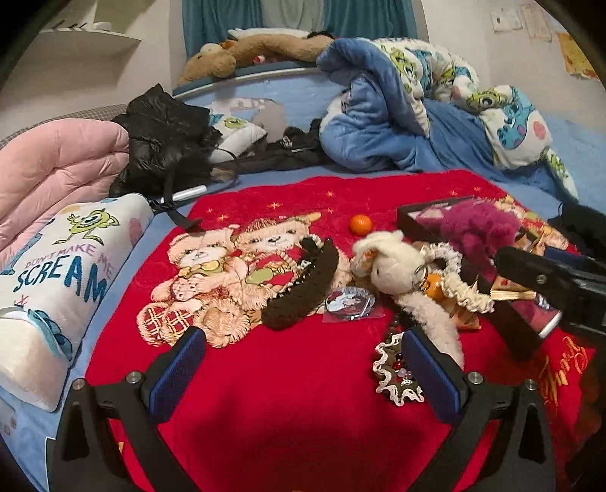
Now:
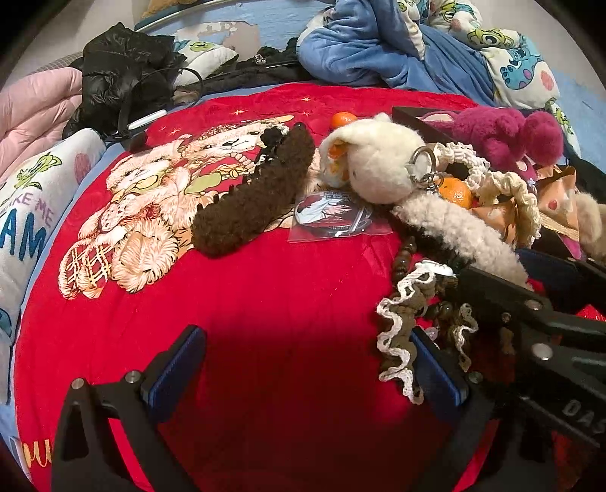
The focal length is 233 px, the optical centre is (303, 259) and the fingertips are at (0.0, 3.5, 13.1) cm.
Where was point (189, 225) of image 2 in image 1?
[258, 309]
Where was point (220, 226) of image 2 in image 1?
[283, 313]
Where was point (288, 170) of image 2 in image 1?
[322, 277]
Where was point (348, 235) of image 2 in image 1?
[358, 318]
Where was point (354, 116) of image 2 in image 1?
[369, 217]
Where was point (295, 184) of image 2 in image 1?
[327, 285]
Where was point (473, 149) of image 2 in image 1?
[451, 245]
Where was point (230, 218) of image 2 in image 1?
[288, 308]
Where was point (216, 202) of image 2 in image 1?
[278, 297]
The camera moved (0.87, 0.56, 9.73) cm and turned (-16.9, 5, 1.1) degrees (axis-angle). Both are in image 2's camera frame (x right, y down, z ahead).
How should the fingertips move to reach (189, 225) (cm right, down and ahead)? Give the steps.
Match in image 1: (258, 309)
Lens distortion: too large to triangulate
Depth ≈ 15.4 cm
Right of the camera ≈ -8.3 cm
Down from the camera ≈ -2.5 cm
Offset = (right, down, depth) - fingertips = (-8.3, -2.5, 15.4) - (0.0, 3.5, 13.1) = (-8.3, -6.0, 2.3) cm
If I closed now, would that point be between the fingertips? no
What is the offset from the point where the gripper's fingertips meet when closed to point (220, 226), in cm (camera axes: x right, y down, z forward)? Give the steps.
Match in image 1: (283, 313)
Lens distortion: too large to triangulate
Depth ≈ 12.7 cm
Right of the camera ≈ -4.8 cm
Down from the camera ≈ -1.9 cm
Offset = (right, down, depth) - fingertips = (-4.8, -1.9, 12.7) - (0.0, 3.5, 13.1) = (-4.8, -5.4, -0.4) cm
If I closed now, would that point be between the fingertips? no
